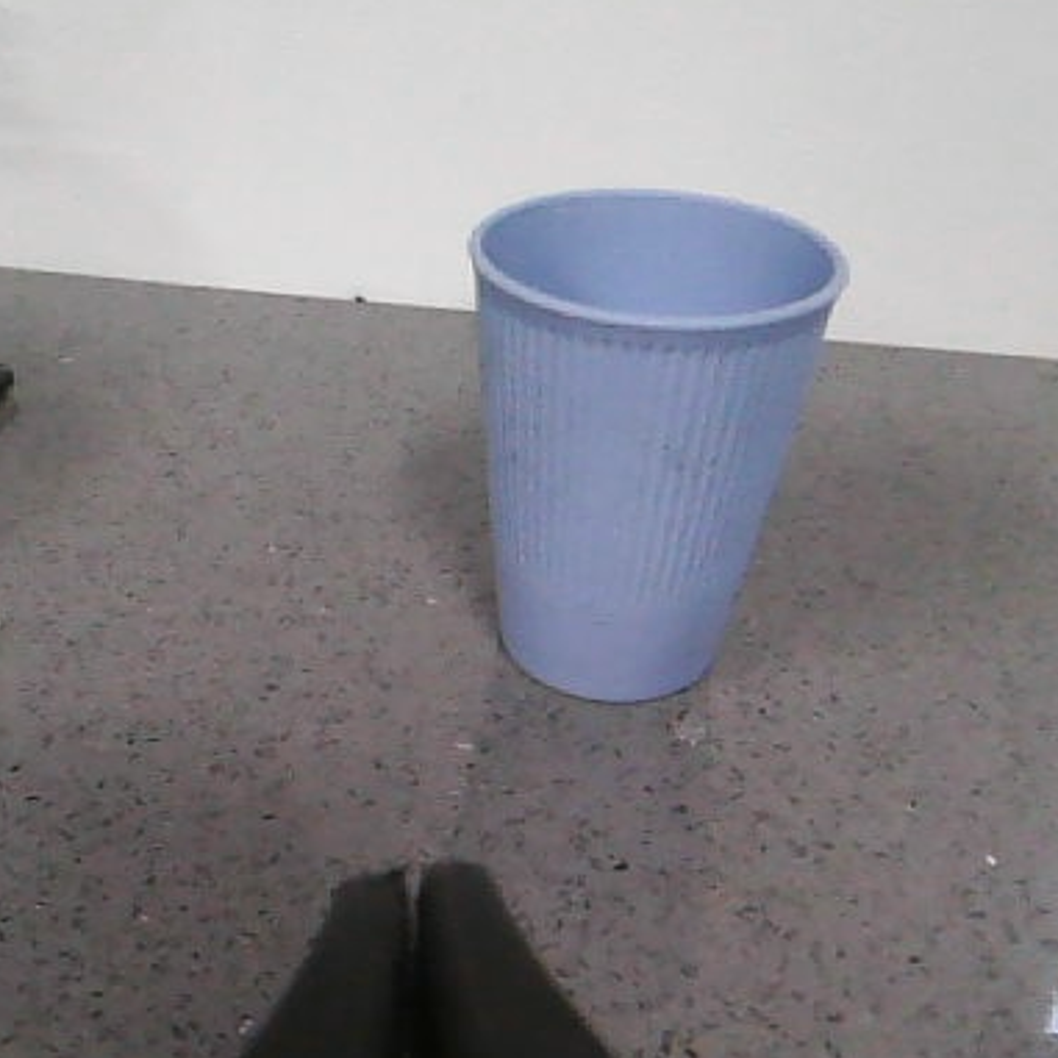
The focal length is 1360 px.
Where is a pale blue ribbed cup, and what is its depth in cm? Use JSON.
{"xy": [651, 323], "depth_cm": 26.3}
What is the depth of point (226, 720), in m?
0.327
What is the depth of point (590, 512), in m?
0.295
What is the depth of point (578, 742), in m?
0.323
